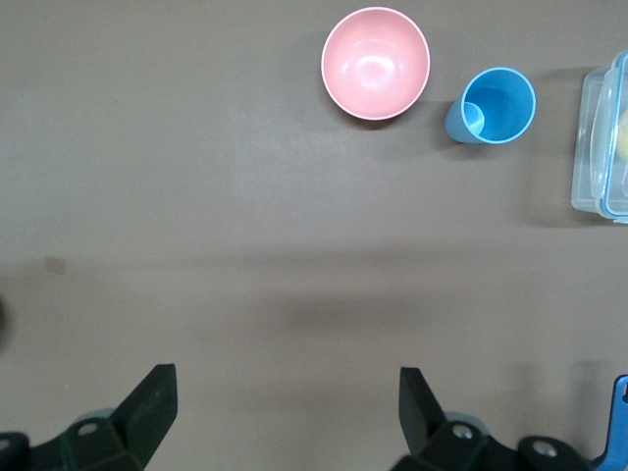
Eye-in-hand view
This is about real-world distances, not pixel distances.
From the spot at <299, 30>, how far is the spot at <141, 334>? 50.0 centimeters
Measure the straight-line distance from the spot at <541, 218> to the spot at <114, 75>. 64.2 centimeters
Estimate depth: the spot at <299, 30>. 51.9 centimeters
